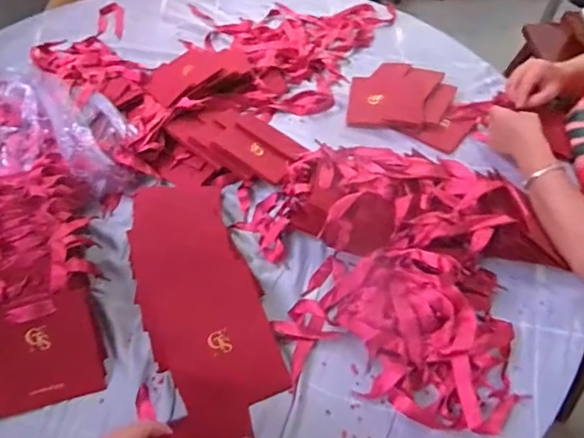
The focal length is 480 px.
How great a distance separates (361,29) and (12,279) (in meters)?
0.933

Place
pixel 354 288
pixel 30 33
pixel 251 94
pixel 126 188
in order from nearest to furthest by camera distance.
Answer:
pixel 354 288, pixel 126 188, pixel 251 94, pixel 30 33

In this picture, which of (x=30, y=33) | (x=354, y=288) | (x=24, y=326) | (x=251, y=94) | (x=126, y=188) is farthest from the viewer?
(x=30, y=33)

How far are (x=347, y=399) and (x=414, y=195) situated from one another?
310 millimetres

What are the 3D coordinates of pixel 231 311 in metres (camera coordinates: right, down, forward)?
(-0.081, 0.124, 0.633)

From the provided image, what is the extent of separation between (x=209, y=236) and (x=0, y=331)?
30.2 centimetres

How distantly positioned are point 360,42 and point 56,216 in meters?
0.802

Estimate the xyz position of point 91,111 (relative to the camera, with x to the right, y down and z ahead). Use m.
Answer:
(-0.373, -0.202, 0.854)

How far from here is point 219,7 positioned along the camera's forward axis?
1215 millimetres

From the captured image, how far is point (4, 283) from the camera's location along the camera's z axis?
610 mm

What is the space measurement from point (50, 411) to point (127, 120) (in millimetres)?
535

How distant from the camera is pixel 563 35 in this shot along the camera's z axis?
1.764 metres

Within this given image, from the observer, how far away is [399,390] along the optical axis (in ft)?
2.056

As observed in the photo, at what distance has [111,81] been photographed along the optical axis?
96.2 centimetres

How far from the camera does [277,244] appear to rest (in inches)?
29.37

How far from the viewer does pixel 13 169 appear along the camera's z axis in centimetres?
79.0

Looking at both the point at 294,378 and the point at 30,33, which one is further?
the point at 30,33

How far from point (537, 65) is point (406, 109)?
225 millimetres

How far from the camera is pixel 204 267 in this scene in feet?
2.200

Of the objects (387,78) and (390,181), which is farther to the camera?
(387,78)

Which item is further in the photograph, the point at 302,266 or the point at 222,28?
the point at 222,28

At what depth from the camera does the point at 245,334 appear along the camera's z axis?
0.624 meters

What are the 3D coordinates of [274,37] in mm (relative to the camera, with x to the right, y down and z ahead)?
(-43, -421, 1105)
